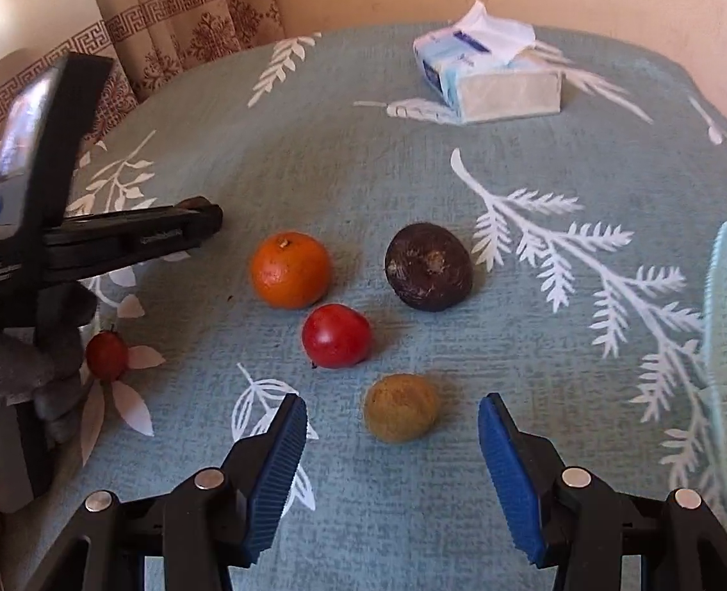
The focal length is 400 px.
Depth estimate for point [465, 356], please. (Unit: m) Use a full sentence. The range from the camera to point [465, 356] is 0.163 m.
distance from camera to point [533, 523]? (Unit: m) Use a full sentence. Point [533, 523] appears at a camera distance of 0.058 m.
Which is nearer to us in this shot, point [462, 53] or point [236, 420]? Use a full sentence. In the comparison between point [462, 53] and point [236, 420], the closer to the camera is point [236, 420].
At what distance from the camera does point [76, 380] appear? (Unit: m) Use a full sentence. Along the camera's viewing axis, point [76, 380] is 0.162 m out.
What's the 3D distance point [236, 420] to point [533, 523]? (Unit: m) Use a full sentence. The vector from point [236, 420] to point [533, 523] has a length of 0.138 m.
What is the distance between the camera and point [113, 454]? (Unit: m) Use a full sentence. The camera depth at point [113, 454] is 0.160 m.
